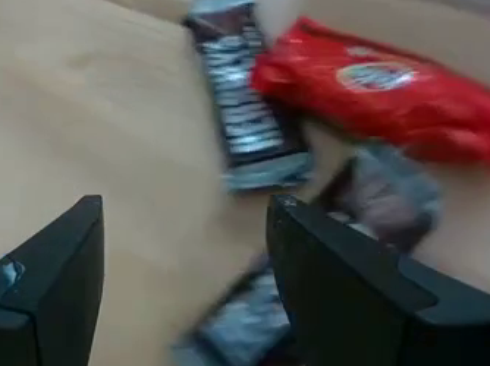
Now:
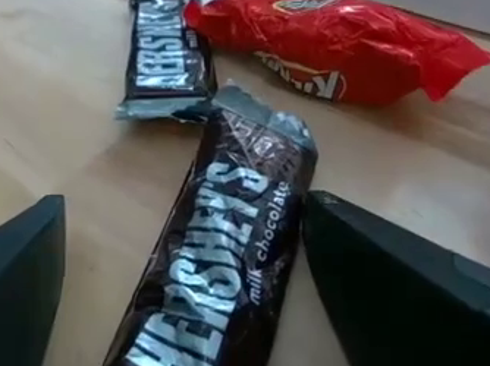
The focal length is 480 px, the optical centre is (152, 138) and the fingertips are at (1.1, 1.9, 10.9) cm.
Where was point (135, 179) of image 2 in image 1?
[244, 244]
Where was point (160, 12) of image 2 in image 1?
[225, 54]
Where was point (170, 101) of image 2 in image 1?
[270, 165]
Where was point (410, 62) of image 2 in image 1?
[487, 146]
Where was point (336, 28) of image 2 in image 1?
[413, 114]
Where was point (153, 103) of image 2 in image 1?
[255, 169]
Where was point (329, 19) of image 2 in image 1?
[404, 104]
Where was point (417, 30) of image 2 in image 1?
out of view
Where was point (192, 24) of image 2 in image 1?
[264, 89]
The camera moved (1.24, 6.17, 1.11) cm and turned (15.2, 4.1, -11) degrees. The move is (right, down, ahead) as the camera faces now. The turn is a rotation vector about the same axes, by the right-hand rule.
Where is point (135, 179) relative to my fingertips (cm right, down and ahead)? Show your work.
In image 1: (244, 244)
Lens distortion: small
With the camera's turn undone = (244, 244) rotated by (-15.2, -4.1, 11) degrees = (180, 401)
Parallax in y = 401 - 179 = 222 px
Pixels from centre = 401 - 138 = 263 px
Depth = (focal length × move down - pixels from centre × move ahead) / parallax = (480 × 6.17 - 263 × 1.11) / 222 = (2961.6 - 291.93) / 222 = 2669.67 / 222 = 12.0 cm
Right of the camera = (x - centre x) × depth / focal length = (135 - 152) × 12.0 / 480 = -0.4 cm
Down from the camera = (y - centre y) × depth / focal length = (179 - 138) × 12.0 / 480 = 1.0 cm
Offset = (right, down, depth) - fingertips = (-0.4, 1.0, 12.0) - (1.1, 1.9, 10.9) = (-1.5, -0.9, 1.1) cm
Would the fingertips close on that exact spot? maybe
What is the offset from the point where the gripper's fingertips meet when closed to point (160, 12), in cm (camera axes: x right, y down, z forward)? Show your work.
In image 1: (225, 54)
Lens distortion: small
With the camera's turn undone = (225, 54) rotated by (-15.2, -4.1, 11) degrees = (192, 194)
Parallax in y = 194 - 12 = 182 px
Pixels from centre = 194 - 138 = 56 px
Depth = (focal length × move down - pixels from centre × move ahead) / parallax = (480 × 6.17 - 56 × 1.11) / 182 = (2961.6 - 62.16) / 182 = 2899.44 / 182 = 15.9 cm
Right of the camera = (x - centre x) × depth / focal length = (160 - 152) × 15.9 / 480 = 0.3 cm
Down from the camera = (y - centre y) × depth / focal length = (12 - 138) × 15.9 / 480 = -4.2 cm
Offset = (right, down, depth) - fingertips = (0.3, -4.2, 15.9) - (1.1, 1.9, 10.9) = (-0.8, -6.1, 5.0) cm
Would the fingertips close on that exact spot? no
